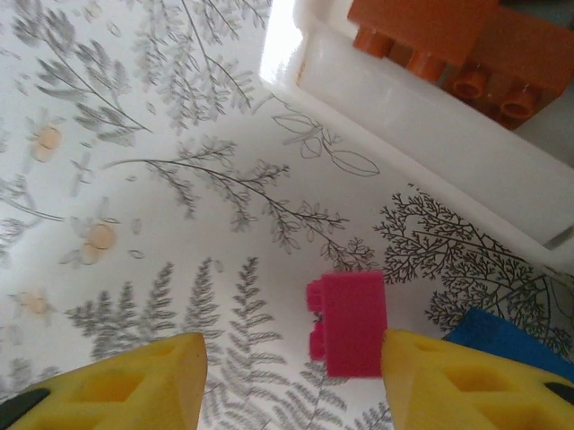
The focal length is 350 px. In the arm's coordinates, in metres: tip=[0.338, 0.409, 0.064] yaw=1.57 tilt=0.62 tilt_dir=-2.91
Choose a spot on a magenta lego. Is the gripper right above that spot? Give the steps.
Magenta lego: pixel (350, 325)
Spot straight below the gripper: (304, 333)
Offset right in the image: about 0.015 m
Offset up in the image: about 0.004 m
Image right, in the arm's axes = (cos(yaw), sin(yaw)) = (cos(1.57), sin(1.57)) = (0.001, 1.000)
Image up, in the arm's axes = (-sin(yaw), cos(yaw)) = (-1.000, 0.001)
Move = offset right * image right + offset up * image up = 0.015 * (0.001, 1.000) + 0.004 * (-1.000, 0.001) = (-0.004, 0.015) m
New position = tip + move = (0.338, 0.409) + (-0.004, 0.015) = (0.334, 0.424) m
Distance to move = sqrt((-0.004)^2 + 0.015^2) = 0.016 m
Lined up (within 0.02 m)? 0.016 < 0.02, so yes
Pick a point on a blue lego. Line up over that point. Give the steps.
Blue lego: pixel (502, 344)
Spot straight below the gripper: (304, 333)
Offset right in the image: about 0.058 m
Offset up in the image: about -0.001 m
Image right, in the arm's axes = (cos(yaw), sin(yaw)) = (cos(1.57), sin(1.57)) = (0.001, 1.000)
Image up, in the arm's axes = (-sin(yaw), cos(yaw)) = (-1.000, 0.001)
Move = offset right * image right + offset up * image up = 0.058 * (0.001, 1.000) + (-0.001) * (-1.000, 0.001) = (0.001, 0.058) m
New position = tip + move = (0.338, 0.409) + (0.001, 0.058) = (0.339, 0.467) m
Distance to move = sqrt(0.001^2 + 0.058^2) = 0.058 m
Lined up before moving (within 0.02 m)? 0.058 >= 0.02, so no
